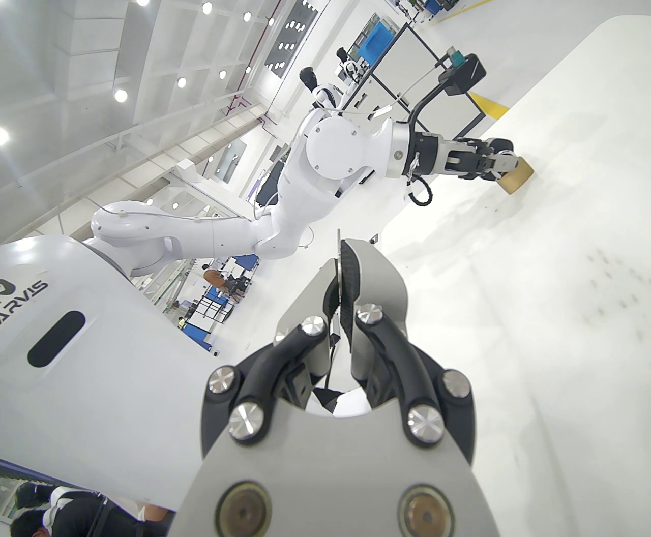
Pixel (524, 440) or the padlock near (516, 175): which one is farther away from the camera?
the padlock near (516, 175)
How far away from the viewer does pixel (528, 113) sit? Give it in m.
I'd say 0.413 m.
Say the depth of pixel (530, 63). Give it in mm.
Looks like 1723 mm.
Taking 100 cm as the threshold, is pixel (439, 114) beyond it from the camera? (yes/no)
yes
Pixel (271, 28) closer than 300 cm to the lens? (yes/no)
no
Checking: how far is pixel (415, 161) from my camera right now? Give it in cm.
32.6 cm or so.
